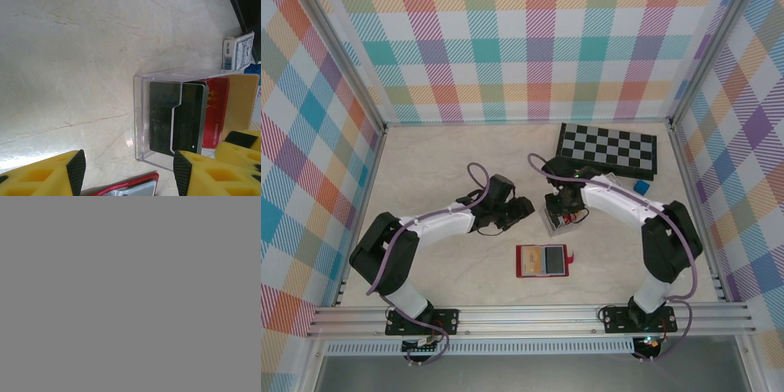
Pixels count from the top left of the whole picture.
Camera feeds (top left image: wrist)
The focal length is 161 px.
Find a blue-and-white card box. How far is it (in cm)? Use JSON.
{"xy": [237, 50], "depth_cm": 27.7}
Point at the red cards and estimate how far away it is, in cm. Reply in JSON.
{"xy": [216, 110], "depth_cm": 17.6}
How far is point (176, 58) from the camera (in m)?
0.21
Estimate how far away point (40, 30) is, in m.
0.11
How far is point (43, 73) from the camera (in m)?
0.12
